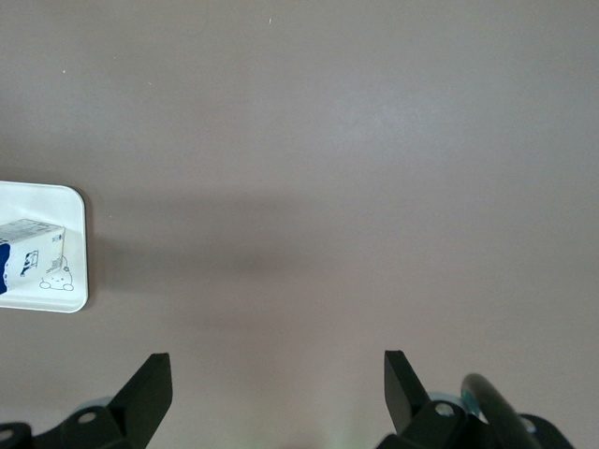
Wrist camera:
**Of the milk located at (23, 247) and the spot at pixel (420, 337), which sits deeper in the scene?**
the spot at pixel (420, 337)

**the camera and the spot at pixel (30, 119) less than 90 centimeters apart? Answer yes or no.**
yes

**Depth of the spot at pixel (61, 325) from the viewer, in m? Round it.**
0.64 meters

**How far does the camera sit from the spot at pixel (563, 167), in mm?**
551 millimeters

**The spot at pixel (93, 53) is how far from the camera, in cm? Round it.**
55 centimeters

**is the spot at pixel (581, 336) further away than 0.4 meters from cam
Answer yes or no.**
yes

